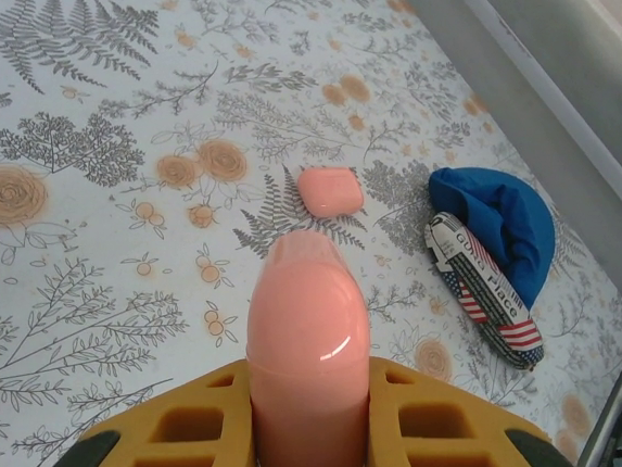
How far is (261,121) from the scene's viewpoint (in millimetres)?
381

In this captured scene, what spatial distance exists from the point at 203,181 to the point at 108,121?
0.08 metres

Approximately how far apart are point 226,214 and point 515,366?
11.33 inches

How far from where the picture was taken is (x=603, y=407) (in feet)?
1.47

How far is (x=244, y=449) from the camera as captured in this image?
6.6cm

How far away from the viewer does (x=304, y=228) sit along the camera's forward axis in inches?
13.74

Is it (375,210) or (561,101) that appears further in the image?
(561,101)

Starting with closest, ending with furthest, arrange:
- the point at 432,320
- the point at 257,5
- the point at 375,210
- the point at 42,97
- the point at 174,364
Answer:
the point at 174,364 → the point at 42,97 → the point at 432,320 → the point at 375,210 → the point at 257,5

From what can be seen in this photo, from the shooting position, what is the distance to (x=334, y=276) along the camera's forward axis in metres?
0.07

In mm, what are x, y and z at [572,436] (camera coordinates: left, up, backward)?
(-243, -188, -402)

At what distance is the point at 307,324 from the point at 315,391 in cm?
1.1

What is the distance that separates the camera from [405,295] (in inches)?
14.68

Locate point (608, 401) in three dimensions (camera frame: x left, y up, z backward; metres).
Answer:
(-0.315, -0.178, -0.459)

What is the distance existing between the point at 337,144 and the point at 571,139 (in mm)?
466

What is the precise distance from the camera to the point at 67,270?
24.3 centimetres

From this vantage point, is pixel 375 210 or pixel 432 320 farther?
pixel 375 210

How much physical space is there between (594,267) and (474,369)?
0.33 meters

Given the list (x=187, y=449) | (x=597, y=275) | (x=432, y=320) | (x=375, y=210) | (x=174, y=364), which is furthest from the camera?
(x=597, y=275)

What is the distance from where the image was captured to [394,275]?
0.38 metres

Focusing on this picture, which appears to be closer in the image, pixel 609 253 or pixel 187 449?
pixel 187 449

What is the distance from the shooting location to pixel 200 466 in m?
0.06

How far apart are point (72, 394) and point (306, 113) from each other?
308mm

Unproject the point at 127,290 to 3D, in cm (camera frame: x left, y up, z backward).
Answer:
(11.1, -3.4, -25.6)
